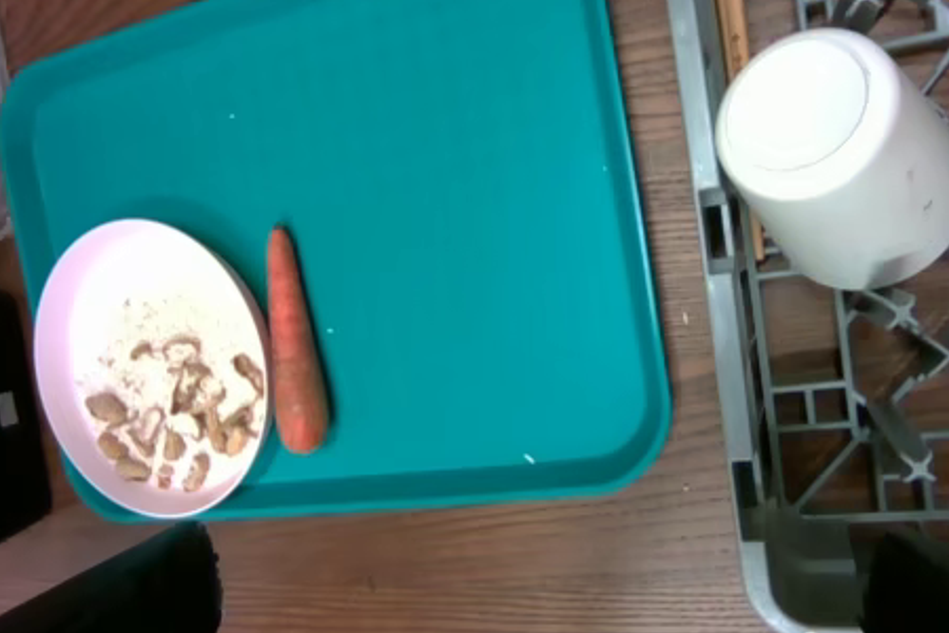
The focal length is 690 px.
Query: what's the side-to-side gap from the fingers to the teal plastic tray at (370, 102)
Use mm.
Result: left 96mm
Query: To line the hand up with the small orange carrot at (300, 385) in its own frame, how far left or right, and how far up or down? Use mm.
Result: left 136mm / down 125mm
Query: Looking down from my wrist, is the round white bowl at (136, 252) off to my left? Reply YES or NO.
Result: YES
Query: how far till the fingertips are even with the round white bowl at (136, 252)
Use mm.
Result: 324mm
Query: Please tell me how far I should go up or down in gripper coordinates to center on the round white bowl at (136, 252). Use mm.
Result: down 70mm
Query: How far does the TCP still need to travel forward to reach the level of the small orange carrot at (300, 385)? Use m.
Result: 0.258m
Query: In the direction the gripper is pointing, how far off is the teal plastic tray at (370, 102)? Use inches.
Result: 12.6in
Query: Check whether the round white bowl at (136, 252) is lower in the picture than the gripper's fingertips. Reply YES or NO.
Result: NO
